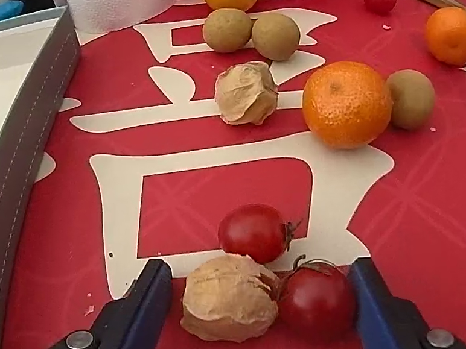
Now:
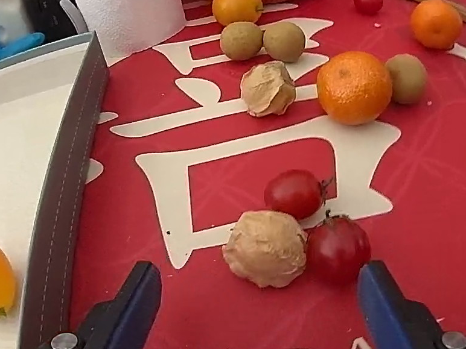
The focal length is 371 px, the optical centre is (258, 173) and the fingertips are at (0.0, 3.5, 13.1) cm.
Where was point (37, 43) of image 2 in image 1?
[13, 13]
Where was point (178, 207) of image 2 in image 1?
[125, 224]
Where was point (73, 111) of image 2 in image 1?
[26, 98]
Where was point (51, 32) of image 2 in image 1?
[31, 0]
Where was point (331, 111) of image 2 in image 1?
[316, 130]
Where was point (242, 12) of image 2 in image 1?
out of view
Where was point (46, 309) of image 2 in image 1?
out of view
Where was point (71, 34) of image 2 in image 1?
[48, 5]
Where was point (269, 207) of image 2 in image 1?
[224, 246]
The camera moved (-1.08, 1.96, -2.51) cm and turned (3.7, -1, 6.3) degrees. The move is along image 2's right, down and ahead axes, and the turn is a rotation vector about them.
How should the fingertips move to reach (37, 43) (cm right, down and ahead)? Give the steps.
Match in image 1: (13, 13)
Lens distortion: too large to triangulate
Depth ≈ 24.7 cm
Right of the camera ≈ -17.8 cm
Down from the camera ≈ -10.5 cm
From the fingertips = (right, down, depth) − fingertips = (-17.8, -10.5, 24.7) − (0.0, 3.5, 13.1) = (-17.8, -14.0, 11.6) cm
If I closed now, would that point be between the fingertips? no
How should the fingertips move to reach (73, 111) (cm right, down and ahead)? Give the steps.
Match in image 1: (26, 98)
Lens distortion: too large to triangulate
Depth ≈ 16.6 cm
Right of the camera ≈ -9.2 cm
Down from the camera ≈ -3.1 cm
From the fingertips = (right, down, depth) − fingertips = (-9.2, -3.1, 16.6) − (0.0, 3.5, 13.1) = (-9.2, -6.6, 3.5) cm
If I closed now, would that point be between the fingertips? no
